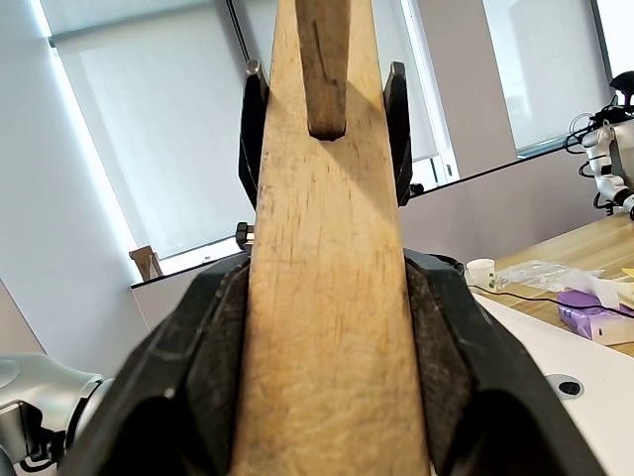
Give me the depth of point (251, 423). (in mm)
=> 65
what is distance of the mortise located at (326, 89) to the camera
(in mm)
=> 80
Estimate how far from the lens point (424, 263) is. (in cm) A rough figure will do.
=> 8
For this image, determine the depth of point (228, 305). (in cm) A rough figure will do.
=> 7
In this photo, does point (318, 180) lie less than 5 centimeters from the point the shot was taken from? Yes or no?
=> no
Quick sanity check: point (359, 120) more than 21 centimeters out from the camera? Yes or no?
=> no
